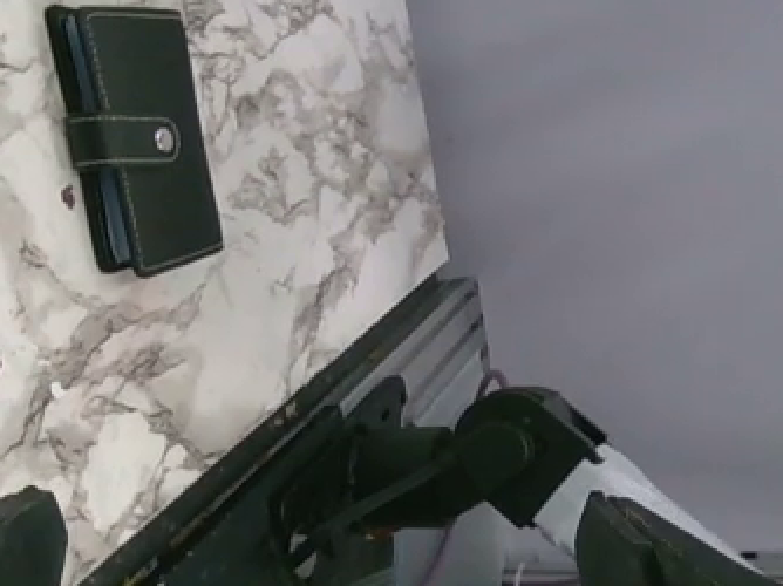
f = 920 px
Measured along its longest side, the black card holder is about 103 millimetres.
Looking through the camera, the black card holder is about 361 millimetres away.
